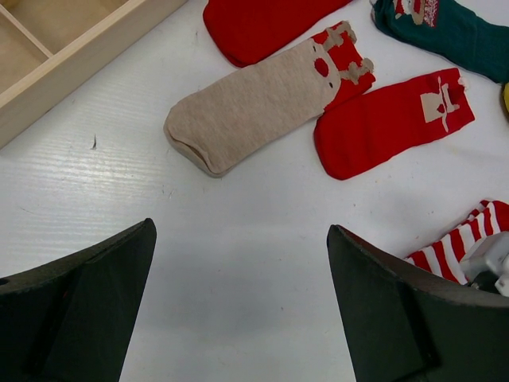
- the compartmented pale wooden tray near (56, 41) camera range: 26.2 cm
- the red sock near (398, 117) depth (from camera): 36.8 cm
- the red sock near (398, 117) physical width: 7.9 cm
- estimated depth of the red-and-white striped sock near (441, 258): 39.1 cm
